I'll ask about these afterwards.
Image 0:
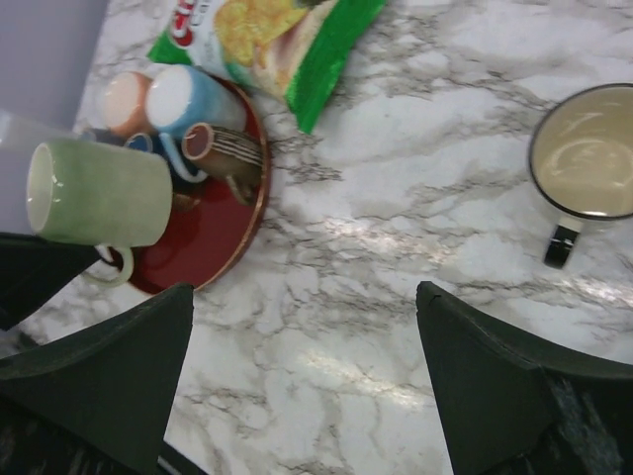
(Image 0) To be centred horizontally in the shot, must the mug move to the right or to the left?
right
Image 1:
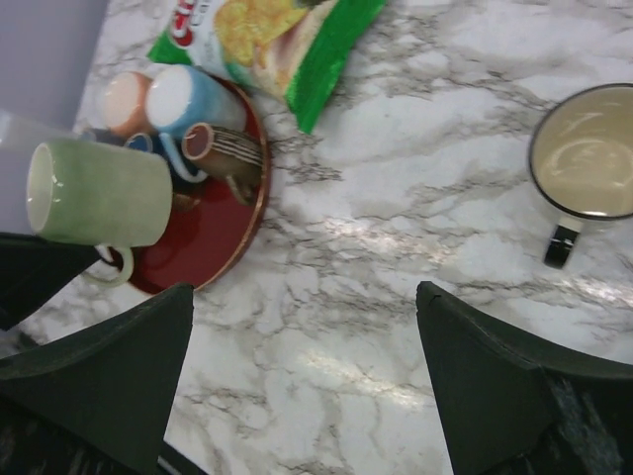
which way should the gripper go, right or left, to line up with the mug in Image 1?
left
